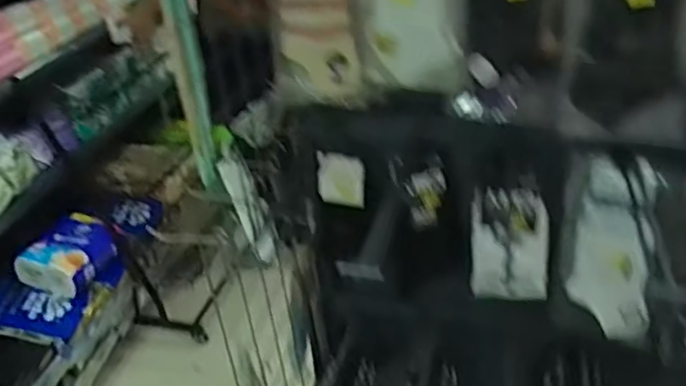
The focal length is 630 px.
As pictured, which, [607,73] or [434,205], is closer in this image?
[607,73]

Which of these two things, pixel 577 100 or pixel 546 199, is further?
pixel 546 199

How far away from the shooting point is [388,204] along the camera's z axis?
88.7cm

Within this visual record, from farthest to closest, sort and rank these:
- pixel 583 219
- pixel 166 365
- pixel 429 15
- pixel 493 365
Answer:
pixel 166 365
pixel 493 365
pixel 583 219
pixel 429 15

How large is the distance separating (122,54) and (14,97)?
529 mm

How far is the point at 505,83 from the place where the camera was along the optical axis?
0.692 meters

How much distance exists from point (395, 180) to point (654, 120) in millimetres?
335

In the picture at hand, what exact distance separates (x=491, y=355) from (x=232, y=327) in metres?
1.612

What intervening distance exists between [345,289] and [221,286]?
60.96 inches

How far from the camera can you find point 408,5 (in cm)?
57.2

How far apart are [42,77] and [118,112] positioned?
0.373m

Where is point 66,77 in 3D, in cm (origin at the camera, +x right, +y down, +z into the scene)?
(-98.7, -41.5, 221.3)

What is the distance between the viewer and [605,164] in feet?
2.436

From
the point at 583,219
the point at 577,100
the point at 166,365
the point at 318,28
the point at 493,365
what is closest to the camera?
the point at 577,100

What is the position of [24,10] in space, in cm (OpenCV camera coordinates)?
(-102.3, -58.6, 197.6)

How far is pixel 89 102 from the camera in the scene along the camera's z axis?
227.1cm

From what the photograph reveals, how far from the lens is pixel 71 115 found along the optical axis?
7.150 feet

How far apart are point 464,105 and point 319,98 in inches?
6.72

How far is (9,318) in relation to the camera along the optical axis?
2044 mm

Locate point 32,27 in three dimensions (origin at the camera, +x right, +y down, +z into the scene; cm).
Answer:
(-101.8, -54.4, 202.5)

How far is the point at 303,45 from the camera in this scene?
719mm

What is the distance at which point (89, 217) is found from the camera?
2265 mm
